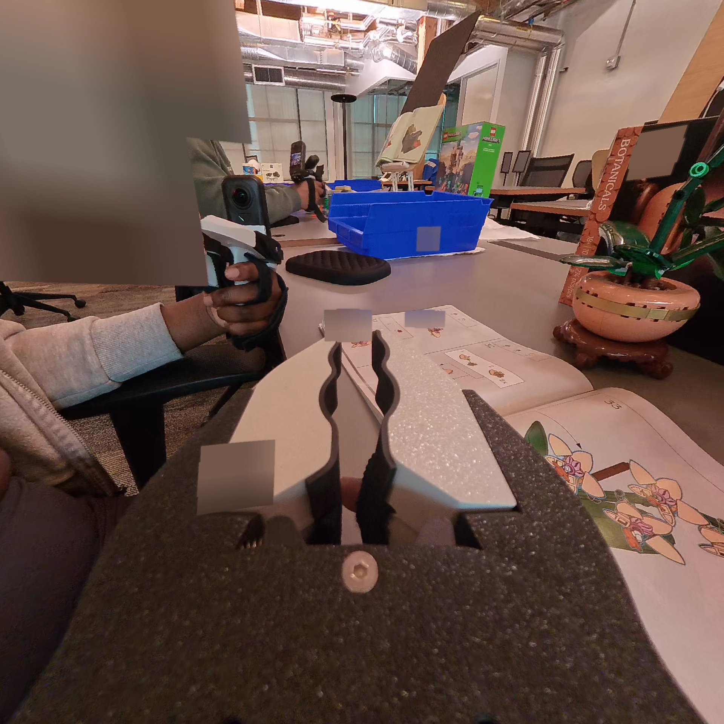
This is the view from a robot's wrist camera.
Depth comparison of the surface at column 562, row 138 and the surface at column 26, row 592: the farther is the surface at column 562, row 138.
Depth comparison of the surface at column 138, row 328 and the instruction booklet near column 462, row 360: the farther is the surface at column 138, row 328.
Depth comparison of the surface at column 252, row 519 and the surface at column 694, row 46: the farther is the surface at column 694, row 46.
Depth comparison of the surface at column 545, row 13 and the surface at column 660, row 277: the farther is the surface at column 545, row 13.
